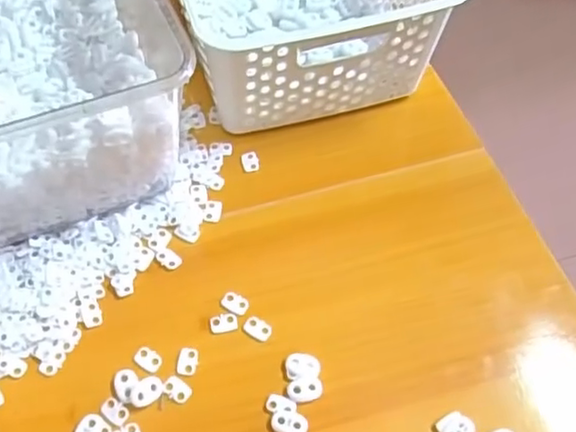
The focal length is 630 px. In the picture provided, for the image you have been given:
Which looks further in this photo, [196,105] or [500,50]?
[500,50]

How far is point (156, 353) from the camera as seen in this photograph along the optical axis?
421 mm

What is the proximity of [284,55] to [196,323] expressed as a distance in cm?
20.1

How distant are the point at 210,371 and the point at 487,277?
0.212 meters

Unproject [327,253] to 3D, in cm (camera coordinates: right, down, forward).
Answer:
(2.9, 2.9, 47.7)

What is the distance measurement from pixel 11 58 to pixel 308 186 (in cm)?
26.5

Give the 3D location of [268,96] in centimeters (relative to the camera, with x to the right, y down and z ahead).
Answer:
(-1.5, -9.2, 48.7)

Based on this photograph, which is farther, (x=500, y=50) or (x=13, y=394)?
(x=500, y=50)

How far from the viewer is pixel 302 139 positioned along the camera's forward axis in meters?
0.537

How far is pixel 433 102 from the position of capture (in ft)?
1.838

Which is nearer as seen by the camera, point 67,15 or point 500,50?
point 67,15

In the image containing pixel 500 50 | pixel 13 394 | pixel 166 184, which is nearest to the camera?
pixel 13 394

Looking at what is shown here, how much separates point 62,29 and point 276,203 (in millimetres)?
231

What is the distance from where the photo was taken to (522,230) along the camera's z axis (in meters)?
0.482

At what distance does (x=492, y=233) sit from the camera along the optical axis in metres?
0.485

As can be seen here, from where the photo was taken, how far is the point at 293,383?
414 millimetres

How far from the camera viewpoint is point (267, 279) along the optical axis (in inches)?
18.02

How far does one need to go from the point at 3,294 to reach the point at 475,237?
348mm

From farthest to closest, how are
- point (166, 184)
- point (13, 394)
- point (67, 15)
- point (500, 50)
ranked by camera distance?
point (500, 50) > point (67, 15) > point (166, 184) > point (13, 394)

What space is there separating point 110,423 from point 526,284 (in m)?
0.304

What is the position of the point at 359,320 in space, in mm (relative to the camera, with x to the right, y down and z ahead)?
(51, 75, 453)

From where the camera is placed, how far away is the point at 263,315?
17.40 inches

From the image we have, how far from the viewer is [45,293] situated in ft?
1.429
